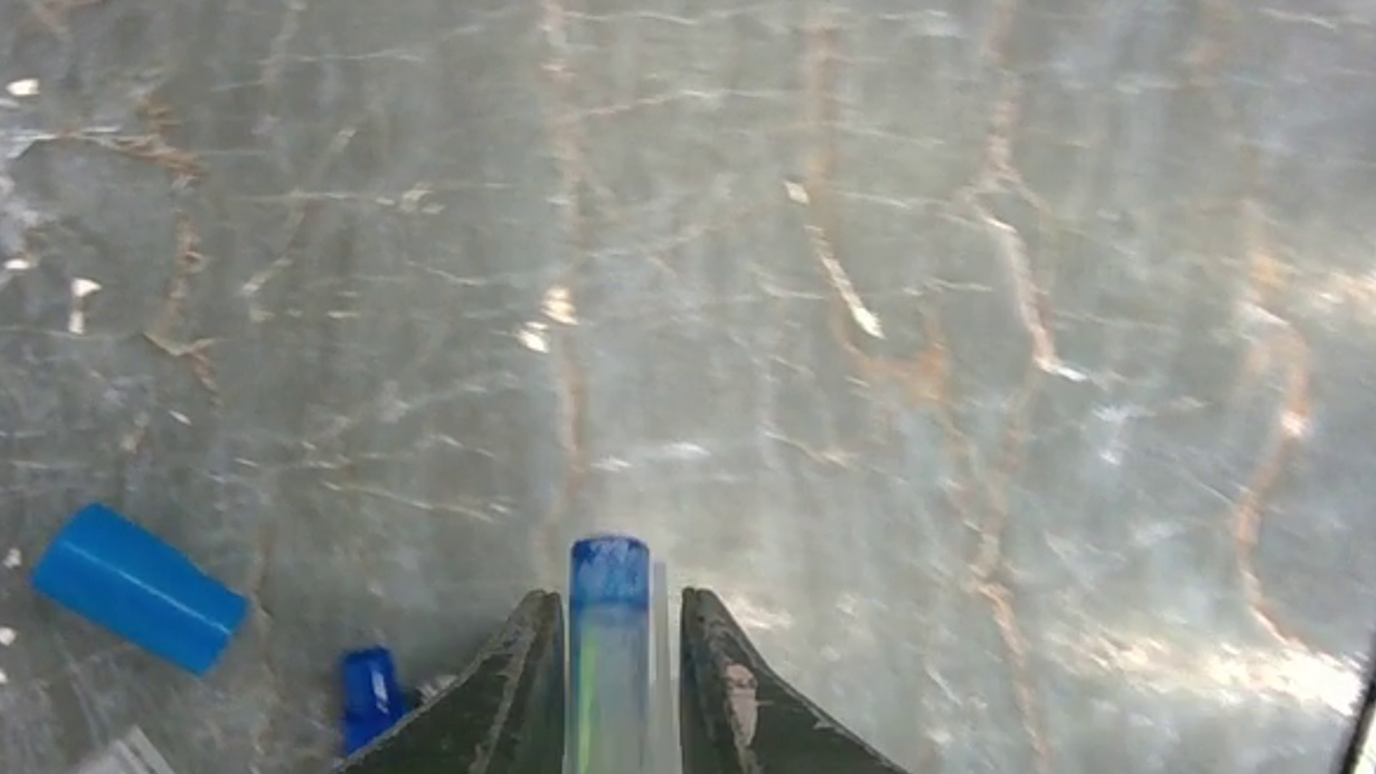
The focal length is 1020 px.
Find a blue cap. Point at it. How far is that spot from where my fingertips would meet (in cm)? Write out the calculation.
Where the fingertips would meet: at (621, 612), depth ~ 14.9 cm
Blue cap: at (116, 575), depth ~ 16.2 cm
Forward = object depth - fingertip depth = 16.2 - 14.9 = 1.3 cm
Right of the fingertips ~ -8.1 cm
Down from the fingertips ~ -0.4 cm
Total distance = sqrt(forward**2 + right**2 + down**2) = sqrt(1.3**2 + (-8.1)**2 + (-0.4)**2) = 8.2 cm
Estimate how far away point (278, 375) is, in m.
0.174
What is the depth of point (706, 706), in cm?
10.7
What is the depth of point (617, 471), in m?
0.191
